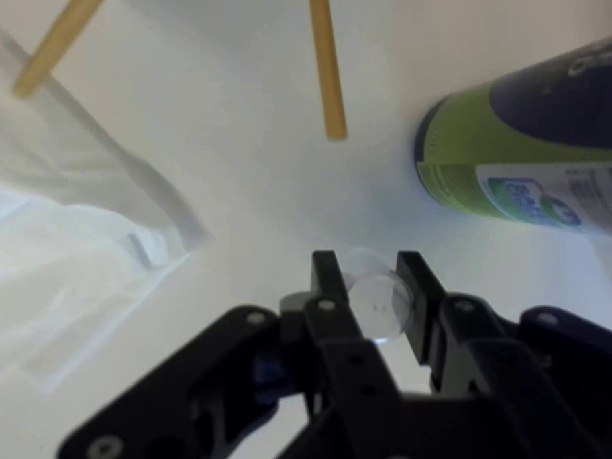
- What depth would a depth sensor at the camera report for point (151, 29)?
A) 97 mm
B) 200 mm
- B
- How far is point (237, 219) from where the picture was taken?
A) 217 mm
B) 154 mm
- A
- camera to point (359, 448) longer than camera to point (85, 335)?
A) No
B) Yes
- A
- What's the camera's distance to point (482, 53)?
A) 122 mm
B) 225 mm
C) 416 mm
D) 66 mm
- B
